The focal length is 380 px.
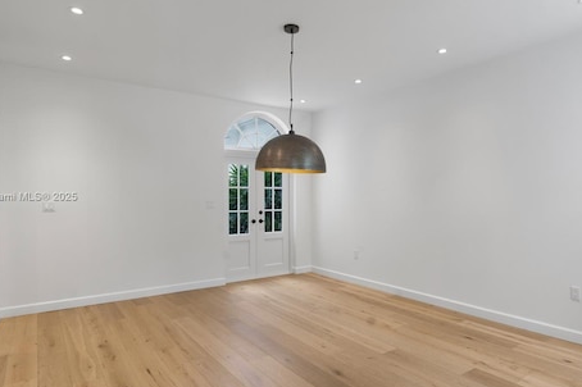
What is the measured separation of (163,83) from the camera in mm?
5138

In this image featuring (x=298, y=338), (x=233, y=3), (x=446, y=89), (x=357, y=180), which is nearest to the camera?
(x=233, y=3)

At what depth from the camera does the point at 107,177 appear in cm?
505

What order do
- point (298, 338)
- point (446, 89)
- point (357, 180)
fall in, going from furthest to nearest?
1. point (357, 180)
2. point (446, 89)
3. point (298, 338)

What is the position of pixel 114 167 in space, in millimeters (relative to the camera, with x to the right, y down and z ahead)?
(-2230, -334, 5092)

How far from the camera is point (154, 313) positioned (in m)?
4.48

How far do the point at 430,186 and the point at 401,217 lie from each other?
61 cm

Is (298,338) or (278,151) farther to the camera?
(298,338)

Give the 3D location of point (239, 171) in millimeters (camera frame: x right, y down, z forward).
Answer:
(-804, -355, 6164)

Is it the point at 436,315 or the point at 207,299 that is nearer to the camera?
the point at 436,315

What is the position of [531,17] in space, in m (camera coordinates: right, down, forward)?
(1.98, -1.45, 2.99)

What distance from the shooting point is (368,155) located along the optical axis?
5.56m

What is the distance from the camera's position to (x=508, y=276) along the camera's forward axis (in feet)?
12.4

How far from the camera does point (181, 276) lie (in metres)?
5.50

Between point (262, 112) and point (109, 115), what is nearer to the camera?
point (109, 115)

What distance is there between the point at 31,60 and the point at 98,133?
1.00 meters

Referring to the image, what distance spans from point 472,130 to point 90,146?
4.59m

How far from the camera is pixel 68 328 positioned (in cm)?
403

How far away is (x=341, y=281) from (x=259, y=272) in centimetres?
136

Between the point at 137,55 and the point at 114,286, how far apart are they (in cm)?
285

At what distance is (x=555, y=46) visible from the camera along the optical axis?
339 centimetres

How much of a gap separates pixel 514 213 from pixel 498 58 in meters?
1.64

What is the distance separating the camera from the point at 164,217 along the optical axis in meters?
5.40
